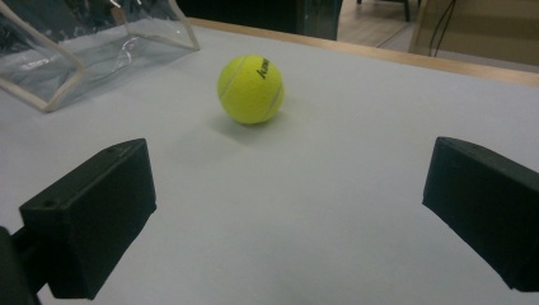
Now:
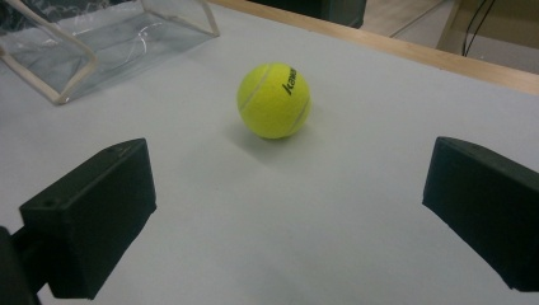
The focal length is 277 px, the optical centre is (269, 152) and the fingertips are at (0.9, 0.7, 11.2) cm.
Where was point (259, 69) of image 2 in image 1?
[236, 60]
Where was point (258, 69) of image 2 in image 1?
[235, 60]
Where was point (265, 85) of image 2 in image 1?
[241, 72]
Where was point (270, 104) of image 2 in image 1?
[246, 88]
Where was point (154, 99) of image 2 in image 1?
[140, 102]
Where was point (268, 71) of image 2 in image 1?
[244, 60]
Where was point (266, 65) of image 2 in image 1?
[241, 56]
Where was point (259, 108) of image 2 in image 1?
[238, 92]
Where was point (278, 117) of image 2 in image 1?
[254, 99]
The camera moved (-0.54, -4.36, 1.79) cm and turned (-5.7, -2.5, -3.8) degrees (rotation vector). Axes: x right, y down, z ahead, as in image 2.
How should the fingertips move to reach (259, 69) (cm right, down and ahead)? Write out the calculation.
Same point in image 1: (236, 60)
Lens distortion: small
Without the rotation = (236, 60) rotated by (5.7, 2.5, 3.8) degrees = (254, 27)
Disparity in y = 27 − 69 = -42 px
Pixels from centre = 27 − 152 = -125 px
Depth = (focal length × move down − pixels from centre × move ahead) ÷ disparity = (277 × (-4.36) − (-125) × 1.79) ÷ (-42) = (-1207.72 − (-223.75)) ÷ (-42) = -983.97 ÷ (-42) = 23.4 cm
Right of the camera = (x − centre x) × depth ÷ focal length = (259 − 269) × 23.4 ÷ 277 = -0.8 cm
Down from the camera = (y − centre y) × depth ÷ focal length = (69 − 152) × 23.4 ÷ 277 = -7.0 cm
Offset = (right, down, depth) − fingertips = (-0.8, -7.0, 23.4) − (0.9, 0.7, 11.2) = (-1.7, -7.7, 12.2) cm
Would the fingertips close on that exact spot? no
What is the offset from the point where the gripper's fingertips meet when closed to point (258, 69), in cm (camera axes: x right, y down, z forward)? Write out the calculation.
Same point in image 1: (235, 60)
Lens distortion: small
Without the rotation = (235, 60) rotated by (5.7, 2.5, 3.8) degrees = (253, 27)
Disparity in y = 27 − 69 = -42 px
Pixels from centre = 27 − 152 = -125 px
Depth = (focal length × move down − pixels from centre × move ahead) ÷ disparity = (277 × (-4.36) − (-125) × 1.79) ÷ (-42) = (-1207.72 − (-223.75)) ÷ (-42) = -983.97 ÷ (-42) = 23.4 cm
Right of the camera = (x − centre x) × depth ÷ focal length = (258 − 269) × 23.4 ÷ 277 = -0.9 cm
Down from the camera = (y − centre y) × depth ÷ focal length = (69 − 152) × 23.4 ÷ 277 = -7.0 cm
Offset = (right, down, depth) − fingertips = (-0.9, -7.0, 23.4) − (0.9, 0.7, 11.2) = (-1.8, -7.7, 12.2) cm
Would the fingertips close on that exact spot? no
